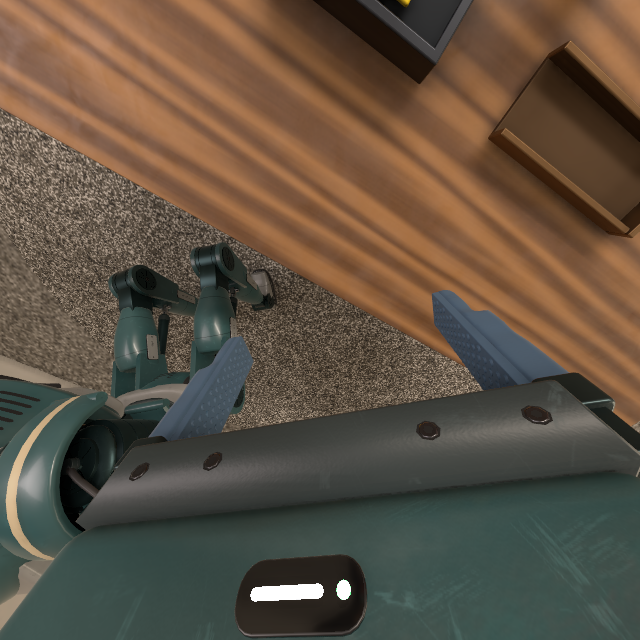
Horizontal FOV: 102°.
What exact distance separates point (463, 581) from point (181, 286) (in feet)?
4.737

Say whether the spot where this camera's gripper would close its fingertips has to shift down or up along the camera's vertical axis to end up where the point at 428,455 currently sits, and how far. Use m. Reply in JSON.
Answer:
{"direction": "down", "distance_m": 0.020}

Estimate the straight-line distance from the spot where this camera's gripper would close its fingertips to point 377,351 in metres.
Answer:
1.290

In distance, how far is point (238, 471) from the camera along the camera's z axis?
2.28 inches

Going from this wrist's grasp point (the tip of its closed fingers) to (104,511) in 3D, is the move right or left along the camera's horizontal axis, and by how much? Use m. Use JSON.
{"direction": "left", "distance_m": 0.057}

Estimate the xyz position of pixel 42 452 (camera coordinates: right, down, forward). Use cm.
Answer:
(-26.4, 12.6, 24.6)

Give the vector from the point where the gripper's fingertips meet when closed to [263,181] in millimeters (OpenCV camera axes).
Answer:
(-87, -196, 203)

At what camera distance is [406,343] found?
136.4 centimetres

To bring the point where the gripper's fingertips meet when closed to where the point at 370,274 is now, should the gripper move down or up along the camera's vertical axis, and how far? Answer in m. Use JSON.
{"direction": "up", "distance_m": 0.078}

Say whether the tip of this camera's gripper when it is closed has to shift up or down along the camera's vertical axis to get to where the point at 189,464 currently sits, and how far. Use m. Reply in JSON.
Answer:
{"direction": "down", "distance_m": 0.030}

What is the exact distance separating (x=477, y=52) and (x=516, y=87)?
61 millimetres

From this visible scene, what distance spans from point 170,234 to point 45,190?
0.532m

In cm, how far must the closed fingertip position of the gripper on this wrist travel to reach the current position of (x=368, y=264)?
27.3

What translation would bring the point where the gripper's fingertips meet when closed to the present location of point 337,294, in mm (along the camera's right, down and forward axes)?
(20, -48, 273)

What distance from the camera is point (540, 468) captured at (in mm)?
43

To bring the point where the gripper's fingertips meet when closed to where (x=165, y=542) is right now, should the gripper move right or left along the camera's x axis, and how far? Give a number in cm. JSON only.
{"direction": "left", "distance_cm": 3.7}

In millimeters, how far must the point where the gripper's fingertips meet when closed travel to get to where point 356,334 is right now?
1217

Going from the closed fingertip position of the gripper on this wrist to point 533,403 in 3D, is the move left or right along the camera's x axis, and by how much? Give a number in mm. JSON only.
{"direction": "right", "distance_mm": 35}

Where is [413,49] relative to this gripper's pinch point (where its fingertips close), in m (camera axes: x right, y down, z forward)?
(0.082, -0.269, 0.099)

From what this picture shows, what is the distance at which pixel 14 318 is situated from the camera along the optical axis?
1412 mm
